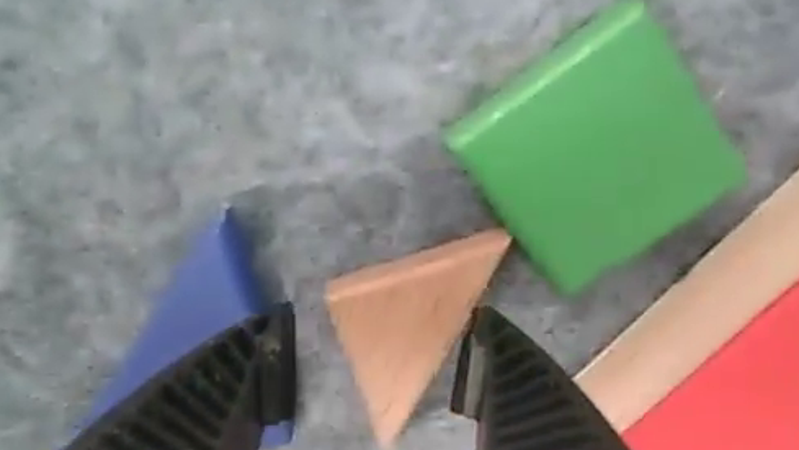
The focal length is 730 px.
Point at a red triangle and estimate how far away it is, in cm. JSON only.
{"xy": [739, 447], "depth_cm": 13.3}
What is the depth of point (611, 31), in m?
0.110
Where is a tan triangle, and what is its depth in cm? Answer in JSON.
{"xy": [401, 311], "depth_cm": 12.7}
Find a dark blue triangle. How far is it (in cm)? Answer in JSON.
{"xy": [216, 292], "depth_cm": 12.4}
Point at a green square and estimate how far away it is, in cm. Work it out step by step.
Position in the image: (600, 151)
Opposite edges: (502, 219), (693, 81)
Size in the image = sqrt((693 - 502)**2 + (219 - 81)**2) = 236 px
True size ~ 3.5 cm
Distance = focal length * true size / size in the image = 730 * 3.5 / 236 = 10.8 cm
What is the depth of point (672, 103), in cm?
11.4
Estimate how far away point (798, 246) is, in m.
0.123
